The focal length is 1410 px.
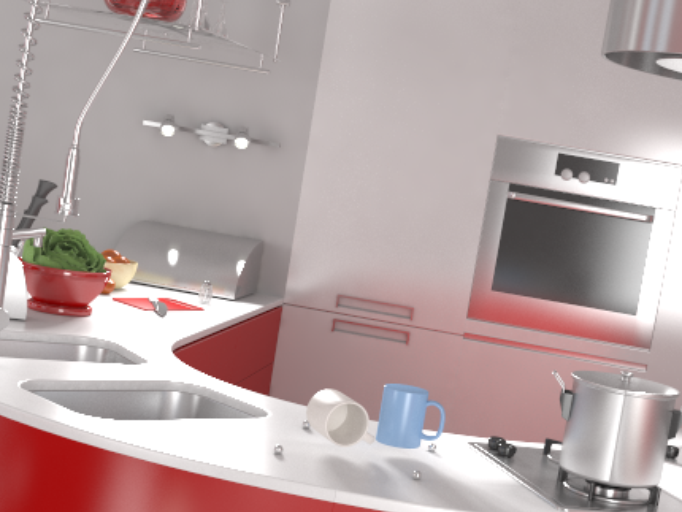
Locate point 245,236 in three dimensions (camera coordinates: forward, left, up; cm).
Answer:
(464, 31, 6)

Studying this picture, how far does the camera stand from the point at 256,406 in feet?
9.00

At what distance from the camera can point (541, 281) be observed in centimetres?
448

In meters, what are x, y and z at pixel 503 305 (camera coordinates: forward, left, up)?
(4.51, -0.53, -0.16)

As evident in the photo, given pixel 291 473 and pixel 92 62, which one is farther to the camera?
pixel 92 62

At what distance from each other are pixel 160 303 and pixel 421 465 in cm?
165

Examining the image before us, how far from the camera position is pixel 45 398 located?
106 inches

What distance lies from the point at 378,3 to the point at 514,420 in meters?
1.41

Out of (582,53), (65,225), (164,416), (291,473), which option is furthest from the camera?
(65,225)

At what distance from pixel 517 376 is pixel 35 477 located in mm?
2397

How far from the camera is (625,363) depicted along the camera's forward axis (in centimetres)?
447

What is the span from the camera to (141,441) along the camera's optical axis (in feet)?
7.56

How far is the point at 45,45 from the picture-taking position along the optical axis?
15.5 ft

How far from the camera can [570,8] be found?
442 centimetres

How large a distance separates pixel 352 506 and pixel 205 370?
1.61 metres

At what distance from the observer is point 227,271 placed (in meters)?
4.36

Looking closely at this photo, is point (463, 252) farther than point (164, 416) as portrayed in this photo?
Yes

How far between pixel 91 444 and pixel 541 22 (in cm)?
259

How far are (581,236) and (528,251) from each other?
0.17 m

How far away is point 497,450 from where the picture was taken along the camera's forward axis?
263 cm

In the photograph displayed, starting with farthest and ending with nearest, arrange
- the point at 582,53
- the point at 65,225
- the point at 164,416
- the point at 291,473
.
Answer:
the point at 65,225, the point at 582,53, the point at 164,416, the point at 291,473

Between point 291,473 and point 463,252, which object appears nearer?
point 291,473

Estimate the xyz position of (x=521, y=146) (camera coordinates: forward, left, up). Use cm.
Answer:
(448, -58, 35)
